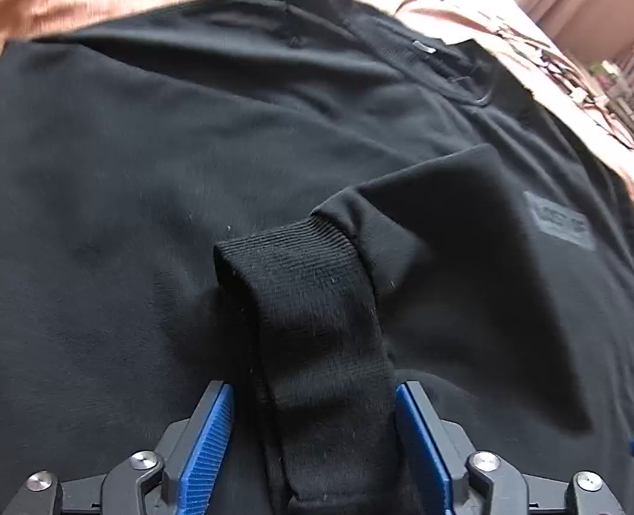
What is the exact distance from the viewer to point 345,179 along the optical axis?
0.184m

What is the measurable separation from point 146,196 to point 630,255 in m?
0.441

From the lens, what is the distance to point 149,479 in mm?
65

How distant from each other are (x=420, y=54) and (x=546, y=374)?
258mm

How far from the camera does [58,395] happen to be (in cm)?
9.3

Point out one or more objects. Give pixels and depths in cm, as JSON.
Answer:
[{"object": "ribbed cuff", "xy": [315, 356], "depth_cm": 11.8}, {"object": "black sweatshirt", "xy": [128, 187], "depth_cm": 14.1}]

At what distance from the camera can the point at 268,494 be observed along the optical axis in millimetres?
107

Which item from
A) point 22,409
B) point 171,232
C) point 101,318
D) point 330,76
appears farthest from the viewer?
point 330,76

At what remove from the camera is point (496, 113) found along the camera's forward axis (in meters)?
0.286

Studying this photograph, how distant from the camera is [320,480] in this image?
0.342ft

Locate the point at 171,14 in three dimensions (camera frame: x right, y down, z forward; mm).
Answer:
(-102, -177, 211)

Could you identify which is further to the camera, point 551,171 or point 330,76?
point 551,171

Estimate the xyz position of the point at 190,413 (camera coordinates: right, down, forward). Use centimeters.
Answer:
(-4.1, 5.0, 10.8)

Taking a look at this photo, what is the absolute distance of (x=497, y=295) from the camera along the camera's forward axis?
16.2 centimetres

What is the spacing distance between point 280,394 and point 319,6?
273mm

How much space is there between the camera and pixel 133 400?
0.103 meters

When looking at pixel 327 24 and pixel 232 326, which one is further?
pixel 327 24

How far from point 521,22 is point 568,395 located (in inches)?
35.21
